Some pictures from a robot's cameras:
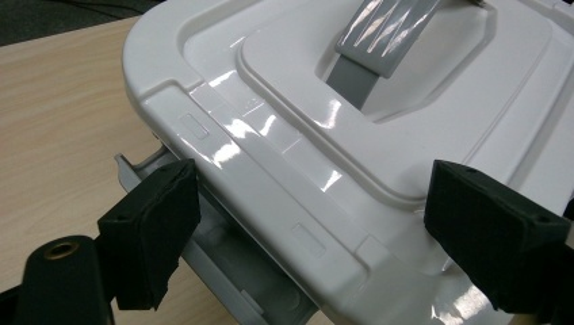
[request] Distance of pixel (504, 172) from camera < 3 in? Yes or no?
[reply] no
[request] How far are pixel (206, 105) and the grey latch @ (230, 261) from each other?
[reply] 2.1 in
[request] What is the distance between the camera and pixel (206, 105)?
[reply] 4.1 in
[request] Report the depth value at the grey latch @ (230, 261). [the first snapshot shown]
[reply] 3.8 in
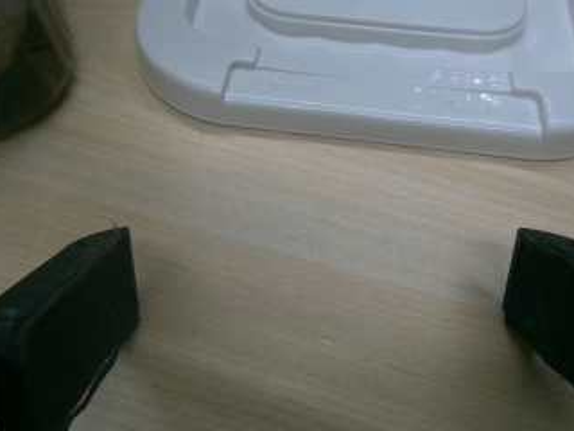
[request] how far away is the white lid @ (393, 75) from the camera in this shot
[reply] 4.8 in
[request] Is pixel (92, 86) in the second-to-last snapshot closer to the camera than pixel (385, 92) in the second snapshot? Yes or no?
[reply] no
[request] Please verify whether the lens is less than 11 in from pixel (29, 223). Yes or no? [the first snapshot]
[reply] yes
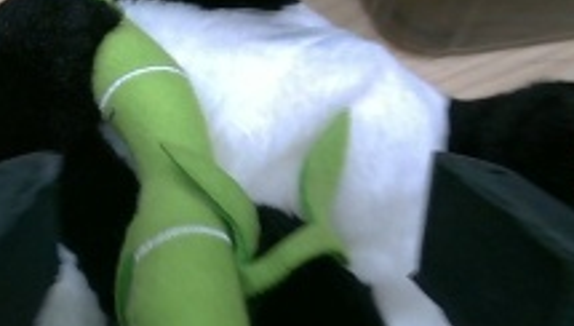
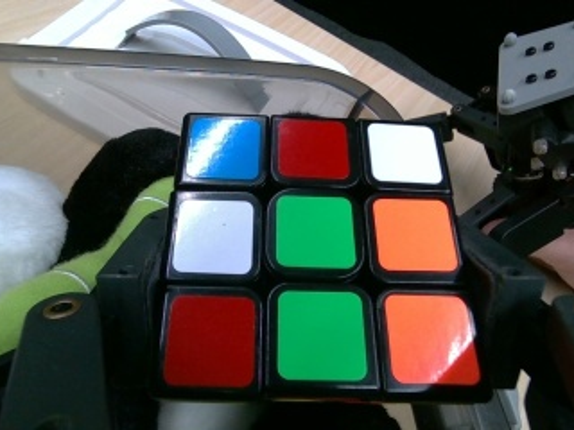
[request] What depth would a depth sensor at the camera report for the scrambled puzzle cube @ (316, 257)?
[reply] 3.2 in
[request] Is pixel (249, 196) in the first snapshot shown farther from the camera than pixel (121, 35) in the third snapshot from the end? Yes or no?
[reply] no
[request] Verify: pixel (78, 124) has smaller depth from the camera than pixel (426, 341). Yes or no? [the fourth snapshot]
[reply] no
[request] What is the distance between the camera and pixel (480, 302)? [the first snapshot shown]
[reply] 3.3 in
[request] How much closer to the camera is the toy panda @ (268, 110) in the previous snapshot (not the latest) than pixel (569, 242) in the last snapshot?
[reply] 3.8 in
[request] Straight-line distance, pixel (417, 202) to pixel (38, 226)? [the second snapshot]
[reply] 4.2 in
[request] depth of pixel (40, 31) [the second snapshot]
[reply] 4.5 in
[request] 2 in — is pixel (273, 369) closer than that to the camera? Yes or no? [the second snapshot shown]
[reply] no
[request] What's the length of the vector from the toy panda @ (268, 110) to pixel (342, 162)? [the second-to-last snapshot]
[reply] 0.8 in
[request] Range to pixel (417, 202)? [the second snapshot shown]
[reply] 4.4 in
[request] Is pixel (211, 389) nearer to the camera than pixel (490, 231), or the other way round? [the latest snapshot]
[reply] pixel (211, 389)
